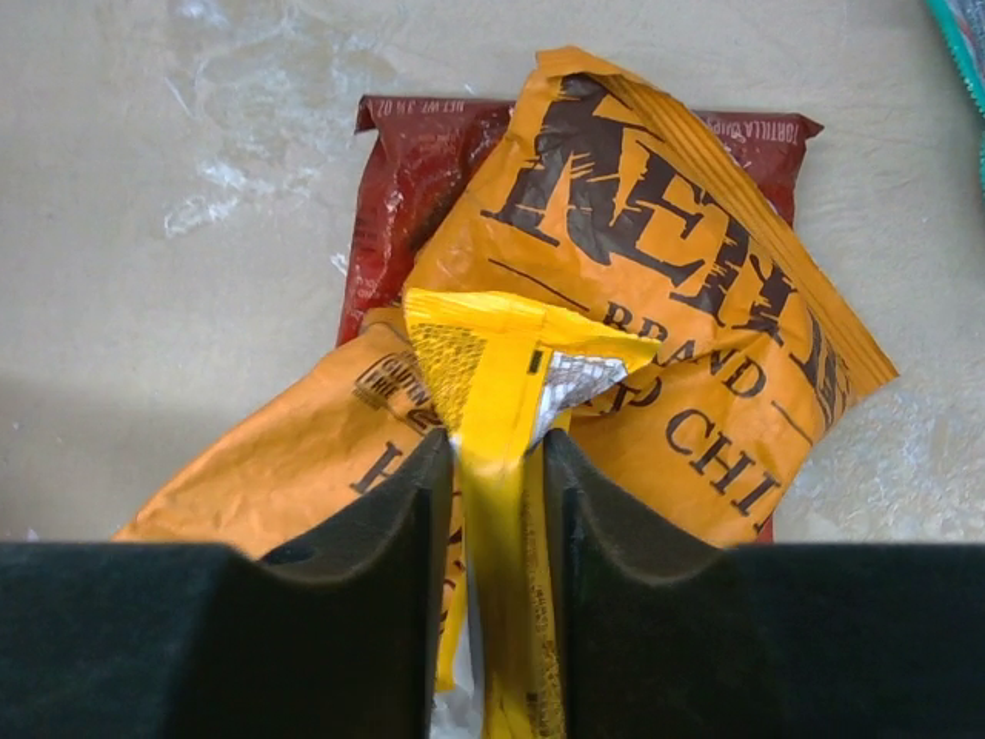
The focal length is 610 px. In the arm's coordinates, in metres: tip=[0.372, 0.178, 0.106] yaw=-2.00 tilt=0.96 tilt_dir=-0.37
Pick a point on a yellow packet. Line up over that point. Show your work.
Yellow packet: pixel (493, 370)
Where the gripper would land: (498, 441)
Offset right in the picture ≈ 0.000 m
Offset up in the picture ≈ 0.017 m
Picture right, in the arm's axes = (cos(yaw), sin(yaw)) = (cos(-2.00), sin(-2.00)) = (-0.416, -0.909)
Picture up, in the arm's axes = (-sin(yaw), cos(yaw)) = (0.909, -0.416)
Move = offset right * picture right + offset up * picture up = 0.000 * (-0.416, -0.909) + 0.017 * (0.909, -0.416) = (0.015, -0.007) m
New position = tip + move = (0.372, 0.178) + (0.015, -0.007) = (0.387, 0.171) m
Distance to move = sqrt(0.015^2 + (-0.007)^2) = 0.017 m
Lined up before moving (within 0.02 m)? 0.017 < 0.02, so yes
